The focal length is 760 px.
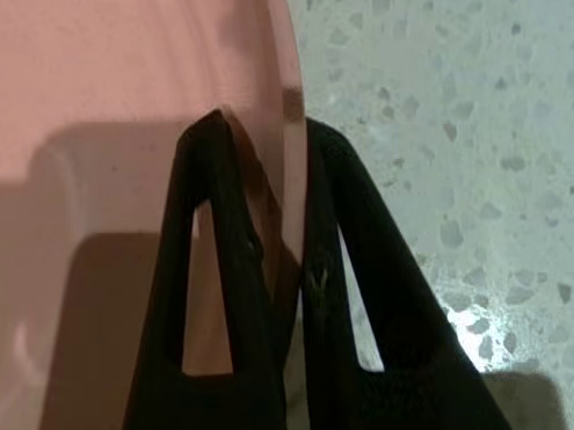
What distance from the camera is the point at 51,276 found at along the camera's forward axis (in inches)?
5.03

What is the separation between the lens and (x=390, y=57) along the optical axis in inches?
5.47

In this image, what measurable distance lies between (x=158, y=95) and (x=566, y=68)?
7.3 centimetres

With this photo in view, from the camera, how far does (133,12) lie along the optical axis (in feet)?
0.434

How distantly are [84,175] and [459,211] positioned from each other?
0.066 m

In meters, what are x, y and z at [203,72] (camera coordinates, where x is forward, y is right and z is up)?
(0.129, -0.015, 0.025)

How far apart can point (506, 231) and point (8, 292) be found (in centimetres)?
8.7

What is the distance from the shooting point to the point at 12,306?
0.127 meters

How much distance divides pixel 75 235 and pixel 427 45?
7.2 centimetres

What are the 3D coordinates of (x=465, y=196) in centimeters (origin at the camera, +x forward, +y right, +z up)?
(13.6, 3.1, 0.4)

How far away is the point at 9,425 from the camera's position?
12.6 cm

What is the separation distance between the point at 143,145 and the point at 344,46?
4.1 centimetres

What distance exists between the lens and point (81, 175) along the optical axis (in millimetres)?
130

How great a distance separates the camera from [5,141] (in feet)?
0.428

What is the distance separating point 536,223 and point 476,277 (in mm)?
14

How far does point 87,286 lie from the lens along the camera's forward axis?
127 mm

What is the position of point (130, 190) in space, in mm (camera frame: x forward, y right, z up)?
(129, -28, 4)

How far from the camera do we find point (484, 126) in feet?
0.450
